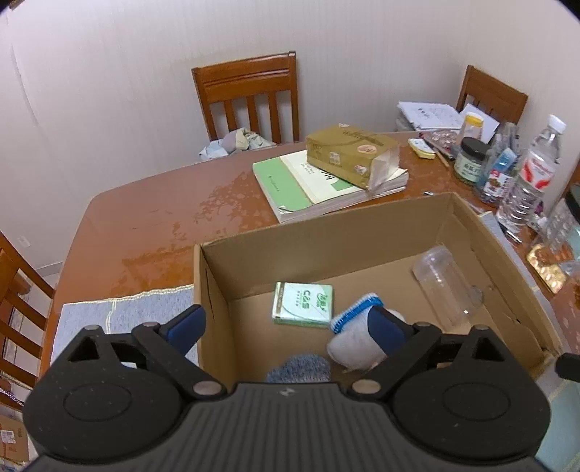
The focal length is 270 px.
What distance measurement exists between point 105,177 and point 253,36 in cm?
87.4

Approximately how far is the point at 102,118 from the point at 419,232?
1164 mm

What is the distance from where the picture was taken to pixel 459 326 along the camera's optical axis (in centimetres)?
26.5

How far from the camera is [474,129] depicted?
1.546ft

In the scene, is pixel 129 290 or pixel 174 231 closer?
pixel 129 290

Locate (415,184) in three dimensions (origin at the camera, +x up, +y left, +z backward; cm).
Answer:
(10.9, -23.5, -44.6)

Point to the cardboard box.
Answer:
[363,232]

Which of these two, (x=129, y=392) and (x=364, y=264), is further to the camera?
(x=364, y=264)

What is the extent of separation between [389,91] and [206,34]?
0.816 metres

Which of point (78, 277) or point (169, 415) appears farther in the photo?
point (78, 277)

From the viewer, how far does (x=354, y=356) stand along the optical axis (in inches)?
9.19

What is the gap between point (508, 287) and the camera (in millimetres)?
201

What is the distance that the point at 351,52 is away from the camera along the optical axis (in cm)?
87.0

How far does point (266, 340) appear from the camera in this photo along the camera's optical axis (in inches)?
10.99

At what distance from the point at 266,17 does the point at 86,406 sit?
1093mm

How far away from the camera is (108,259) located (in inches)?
14.89

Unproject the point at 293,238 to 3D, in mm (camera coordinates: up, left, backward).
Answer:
(6, -6, -259)

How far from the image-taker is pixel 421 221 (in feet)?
0.931
